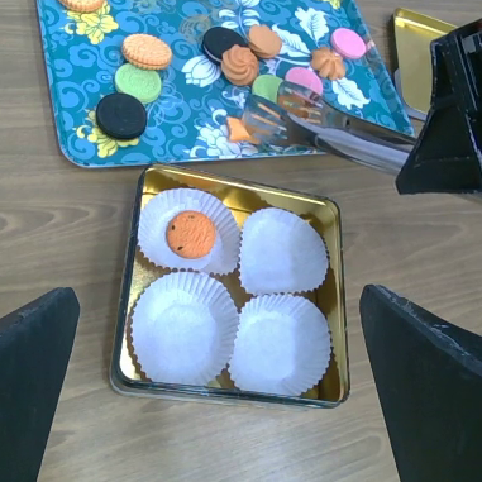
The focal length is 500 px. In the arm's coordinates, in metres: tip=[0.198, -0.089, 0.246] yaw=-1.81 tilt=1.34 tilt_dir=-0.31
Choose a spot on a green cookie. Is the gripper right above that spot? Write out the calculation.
Green cookie: pixel (139, 82)
Spot straight below the gripper: (128, 404)
Offset right in the image: about -0.013 m (as if seen from straight overhead; perspective puts the point's pixel right of the landing spot)
Offset up in the image: about 0.286 m
Image right, in the arm's axes = (cos(yaw), sin(yaw)) = (cos(-1.81), sin(-1.81)) = (-0.237, -0.972)
Image up, in the arm's axes = (-sin(yaw), cos(yaw)) = (0.972, -0.237)
Move = offset right * image right + offset up * image up = -0.013 * (-0.237, -0.972) + 0.286 * (0.972, -0.237) = (0.281, -0.055) m
New position = tip + move = (0.198, -0.089) + (0.281, -0.055) = (0.479, -0.144) m
Length of the move = sqrt(0.281^2 + (-0.055)^2) = 0.286 m
Lined up (within 0.02 m)? 0.286 >= 0.02, so no
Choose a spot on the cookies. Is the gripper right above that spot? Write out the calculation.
Cookies: pixel (147, 49)
Spot straight below the gripper: (128, 404)
Offset right in the image: about -0.010 m (as if seen from straight overhead; perspective puts the point's pixel right of the landing spot)
Offset up in the image: about 0.320 m
Image right, in the arm's axes = (cos(yaw), sin(yaw)) = (cos(-1.81), sin(-1.81)) = (-0.237, -0.972)
Image up, in the arm's axes = (-sin(yaw), cos(yaw)) = (0.972, -0.237)
Move = offset right * image right + offset up * image up = -0.010 * (-0.237, -0.972) + 0.320 * (0.972, -0.237) = (0.313, -0.066) m
New position = tip + move = (0.198, -0.089) + (0.313, -0.066) = (0.511, -0.155) m
Length of the move = sqrt(0.313^2 + (-0.066)^2) = 0.320 m
Lined up (within 0.02 m)? 0.320 >= 0.02, so no
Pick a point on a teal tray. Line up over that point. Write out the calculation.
Teal tray: pixel (181, 124)
Spot straight below the gripper: (128, 404)
Offset right in the image: about 0.030 m
Offset up in the image: about 0.253 m
Image right, in the arm's axes = (cos(yaw), sin(yaw)) = (cos(-1.81), sin(-1.81)) = (-0.237, -0.972)
Image up, in the arm's axes = (-sin(yaw), cos(yaw)) = (0.972, -0.237)
Move = offset right * image right + offset up * image up = 0.030 * (-0.237, -0.972) + 0.253 * (0.972, -0.237) = (0.239, -0.089) m
New position = tip + move = (0.198, -0.089) + (0.239, -0.089) = (0.437, -0.178) m
Length of the move = sqrt(0.239^2 + (-0.089)^2) = 0.255 m
Lined up already (within 0.02 m)? 0.255 >= 0.02, so no
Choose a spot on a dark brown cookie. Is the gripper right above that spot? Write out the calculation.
Dark brown cookie: pixel (119, 118)
Spot straight below the gripper: (128, 404)
Offset right in the image: about -0.028 m
Offset up in the image: about 0.239 m
Image right, in the arm's axes = (cos(yaw), sin(yaw)) = (cos(-1.81), sin(-1.81)) = (-0.237, -0.972)
Image up, in the arm's axes = (-sin(yaw), cos(yaw)) = (0.972, -0.237)
Move = offset right * image right + offset up * image up = -0.028 * (-0.237, -0.972) + 0.239 * (0.972, -0.237) = (0.239, -0.029) m
New position = tip + move = (0.198, -0.089) + (0.239, -0.029) = (0.437, -0.118) m
Length of the move = sqrt(0.239^2 + (-0.029)^2) = 0.241 m
Lined up (within 0.02 m)? 0.241 >= 0.02, so no
